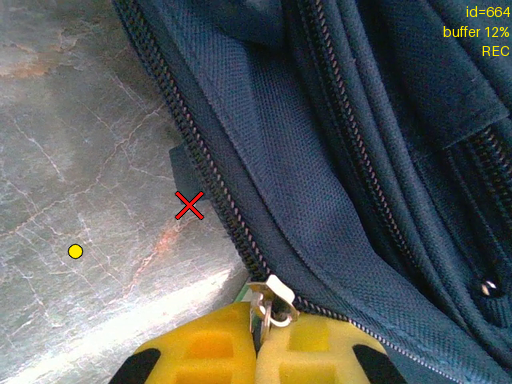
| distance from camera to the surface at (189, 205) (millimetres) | 178 |
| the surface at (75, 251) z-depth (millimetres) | 146 |
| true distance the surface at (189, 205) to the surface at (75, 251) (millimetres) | 61 |
